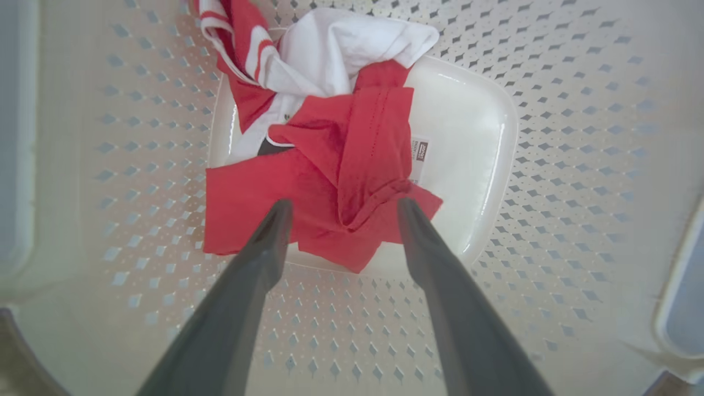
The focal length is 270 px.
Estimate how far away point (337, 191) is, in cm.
19.0
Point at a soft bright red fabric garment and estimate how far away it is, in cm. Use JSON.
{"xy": [341, 174], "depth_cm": 18.7}
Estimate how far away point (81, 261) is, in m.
0.113
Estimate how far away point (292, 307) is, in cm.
20.7
